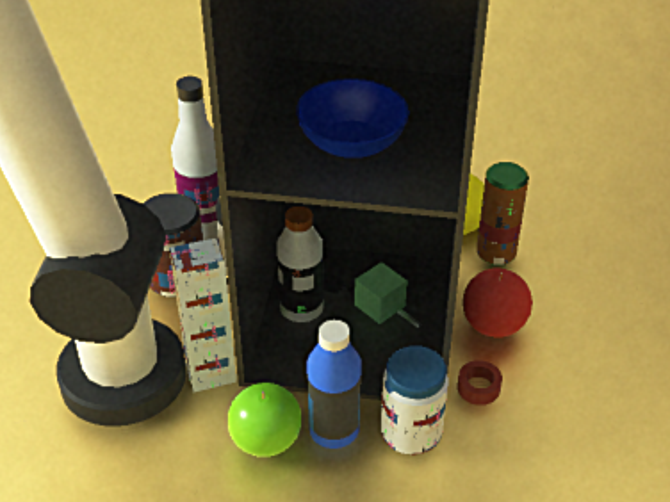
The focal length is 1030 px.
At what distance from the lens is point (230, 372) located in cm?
116.2

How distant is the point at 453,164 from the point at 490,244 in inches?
12.02

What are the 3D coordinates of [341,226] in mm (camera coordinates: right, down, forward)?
(8, -30, 1298)

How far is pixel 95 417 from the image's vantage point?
1.122m

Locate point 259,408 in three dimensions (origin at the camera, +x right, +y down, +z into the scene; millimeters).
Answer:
(-76, 160, 1062)

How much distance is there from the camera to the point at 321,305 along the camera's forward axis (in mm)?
1236

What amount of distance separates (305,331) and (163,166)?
0.380m

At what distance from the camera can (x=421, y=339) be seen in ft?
3.974

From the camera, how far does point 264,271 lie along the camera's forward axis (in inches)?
48.03

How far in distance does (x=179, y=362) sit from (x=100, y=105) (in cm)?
56.1

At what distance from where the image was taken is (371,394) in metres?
1.152

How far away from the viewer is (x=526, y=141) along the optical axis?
1.505m

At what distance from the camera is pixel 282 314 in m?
1.242

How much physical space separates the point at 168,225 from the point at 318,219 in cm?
19.3

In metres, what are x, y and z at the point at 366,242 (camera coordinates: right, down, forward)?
(0.040, -0.010, 1.311)

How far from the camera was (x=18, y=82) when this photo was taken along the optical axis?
2.877ft

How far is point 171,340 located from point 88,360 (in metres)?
0.101
